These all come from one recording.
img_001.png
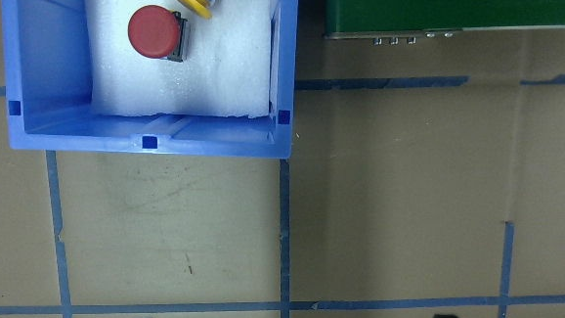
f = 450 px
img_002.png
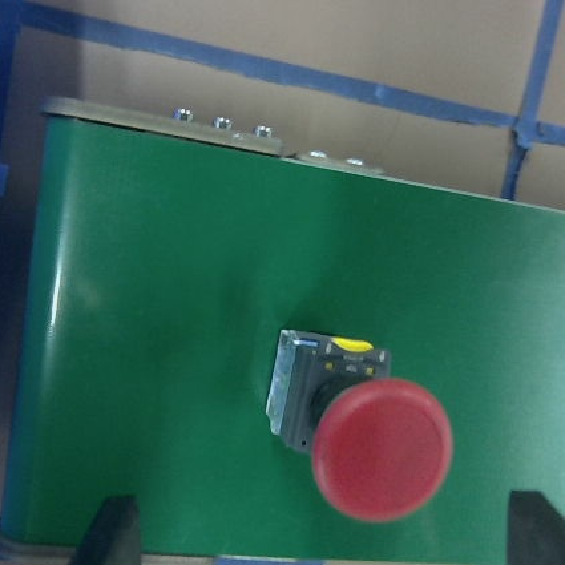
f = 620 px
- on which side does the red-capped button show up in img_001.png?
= left
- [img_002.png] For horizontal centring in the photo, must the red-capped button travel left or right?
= left
